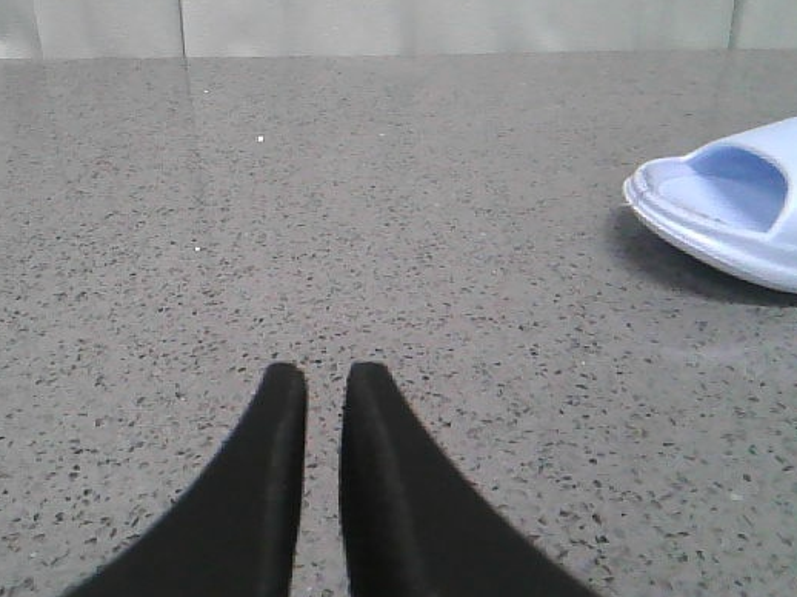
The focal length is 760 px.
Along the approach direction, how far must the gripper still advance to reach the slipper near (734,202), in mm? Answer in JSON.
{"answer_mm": 188}

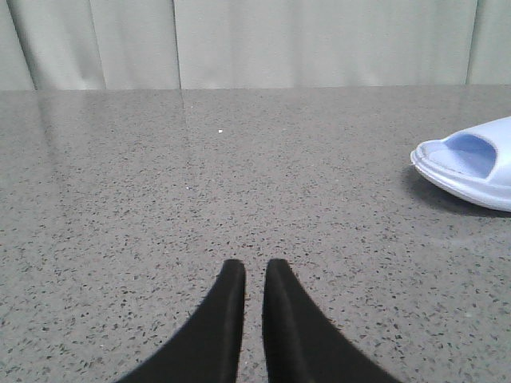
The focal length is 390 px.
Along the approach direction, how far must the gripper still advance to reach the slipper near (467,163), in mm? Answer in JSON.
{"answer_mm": 192}

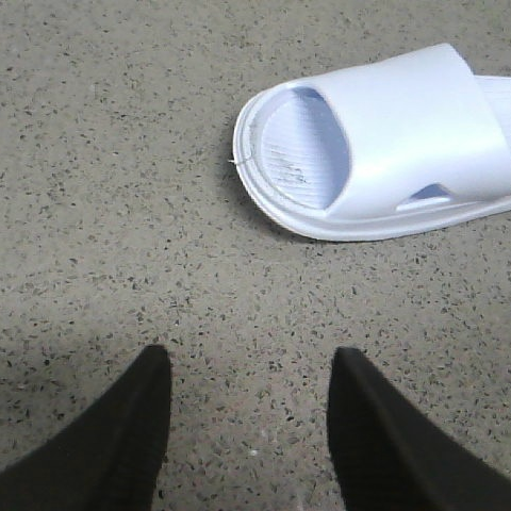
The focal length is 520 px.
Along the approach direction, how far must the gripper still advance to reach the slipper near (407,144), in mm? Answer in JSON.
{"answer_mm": 141}

